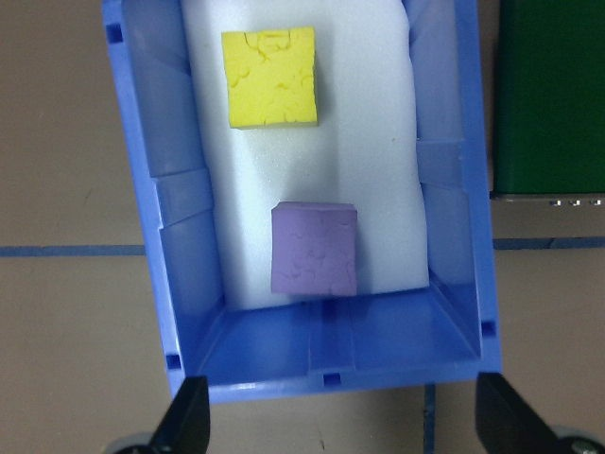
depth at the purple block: 30.0 cm
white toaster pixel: No white toaster in this image
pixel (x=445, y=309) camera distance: 31.8 cm
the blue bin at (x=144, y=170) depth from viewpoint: 24.9 cm
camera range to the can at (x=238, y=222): Not in frame
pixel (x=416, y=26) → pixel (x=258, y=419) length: 37.0 cm
